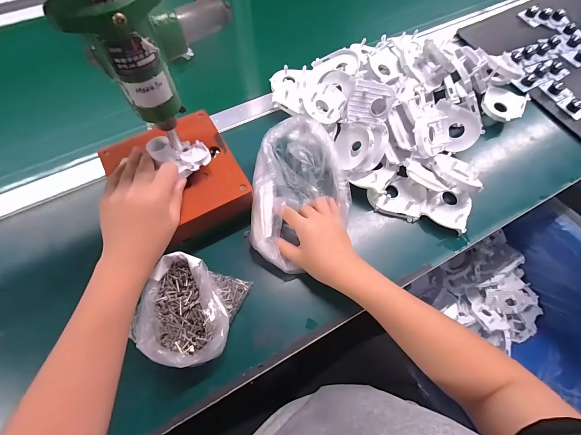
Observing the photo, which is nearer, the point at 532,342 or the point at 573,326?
the point at 573,326

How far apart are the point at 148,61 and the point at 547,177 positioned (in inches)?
22.37

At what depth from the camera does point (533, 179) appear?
46.0 centimetres

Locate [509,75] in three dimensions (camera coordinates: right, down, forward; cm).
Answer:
(38.0, -24.6, 50.3)

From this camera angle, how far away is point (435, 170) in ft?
1.386

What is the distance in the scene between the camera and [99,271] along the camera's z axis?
277 millimetres

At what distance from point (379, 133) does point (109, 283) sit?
0.375 m

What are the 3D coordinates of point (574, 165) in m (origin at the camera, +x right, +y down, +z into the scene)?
(0.454, -0.084, 0.464)

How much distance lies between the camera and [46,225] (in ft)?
1.335

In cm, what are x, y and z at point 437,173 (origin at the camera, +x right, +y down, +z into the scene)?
(21.0, -6.3, 41.4)

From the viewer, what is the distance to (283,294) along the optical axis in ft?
1.264

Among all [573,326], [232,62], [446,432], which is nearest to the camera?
[446,432]

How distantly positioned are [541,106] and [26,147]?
1.850 m

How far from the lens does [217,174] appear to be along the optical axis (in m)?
0.370

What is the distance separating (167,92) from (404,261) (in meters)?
0.348

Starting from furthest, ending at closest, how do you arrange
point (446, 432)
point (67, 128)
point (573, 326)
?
point (67, 128) → point (573, 326) → point (446, 432)

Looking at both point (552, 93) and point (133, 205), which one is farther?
point (552, 93)

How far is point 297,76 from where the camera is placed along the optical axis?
0.518 metres

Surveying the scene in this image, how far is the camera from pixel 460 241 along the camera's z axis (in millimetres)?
417

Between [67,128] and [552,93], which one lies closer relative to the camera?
[552,93]

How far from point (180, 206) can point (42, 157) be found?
4.978ft

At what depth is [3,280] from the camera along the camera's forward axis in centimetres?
37.8

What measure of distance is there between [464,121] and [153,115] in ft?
1.455
